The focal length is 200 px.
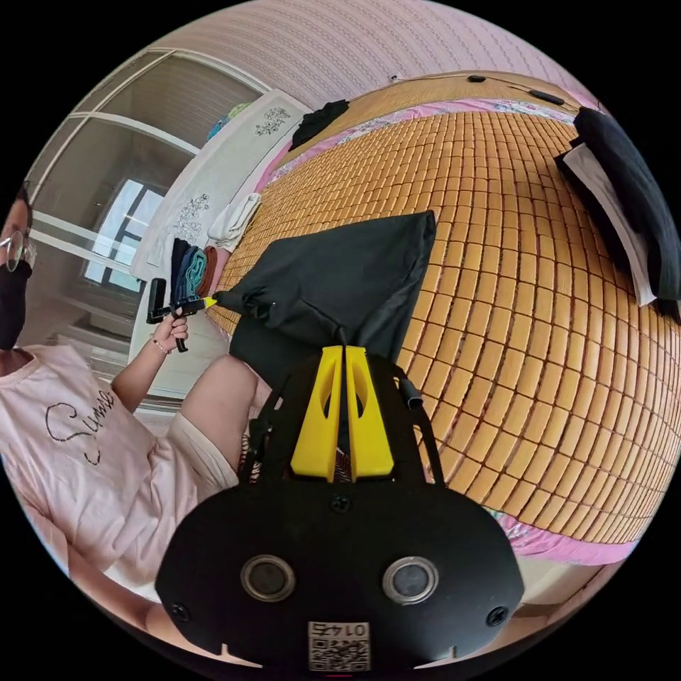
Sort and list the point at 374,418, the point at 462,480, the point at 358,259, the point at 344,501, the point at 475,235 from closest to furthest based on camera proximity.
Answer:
1. the point at 344,501
2. the point at 374,418
3. the point at 462,480
4. the point at 475,235
5. the point at 358,259

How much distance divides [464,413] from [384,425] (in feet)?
0.488

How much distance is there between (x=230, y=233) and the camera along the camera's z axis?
2.251ft

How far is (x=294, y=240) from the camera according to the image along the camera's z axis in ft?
1.379

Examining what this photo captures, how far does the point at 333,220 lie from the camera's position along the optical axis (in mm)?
386

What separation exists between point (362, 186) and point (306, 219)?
17.0 centimetres

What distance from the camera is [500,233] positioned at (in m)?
0.175

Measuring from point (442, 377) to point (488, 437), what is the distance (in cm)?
7.8

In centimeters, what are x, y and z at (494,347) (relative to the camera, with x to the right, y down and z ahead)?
(15.3, -0.2, 16.6)

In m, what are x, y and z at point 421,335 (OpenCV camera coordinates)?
(0.091, -0.016, 0.217)

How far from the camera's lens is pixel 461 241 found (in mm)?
205

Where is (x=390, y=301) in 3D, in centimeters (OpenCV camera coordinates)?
(5.8, -5.8, 23.2)

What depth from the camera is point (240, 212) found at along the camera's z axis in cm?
66.9

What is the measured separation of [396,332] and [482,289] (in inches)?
4.42

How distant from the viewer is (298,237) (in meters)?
0.416

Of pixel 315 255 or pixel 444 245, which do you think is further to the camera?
pixel 315 255

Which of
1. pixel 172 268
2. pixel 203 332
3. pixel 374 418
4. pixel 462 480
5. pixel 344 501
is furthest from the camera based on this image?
pixel 203 332

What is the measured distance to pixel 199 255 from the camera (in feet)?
2.229

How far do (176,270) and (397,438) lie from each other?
1.044 m

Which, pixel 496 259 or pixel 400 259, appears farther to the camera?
pixel 400 259

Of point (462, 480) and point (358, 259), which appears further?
point (358, 259)

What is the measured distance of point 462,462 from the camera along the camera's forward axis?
6.27 inches

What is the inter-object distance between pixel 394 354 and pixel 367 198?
13.08 inches
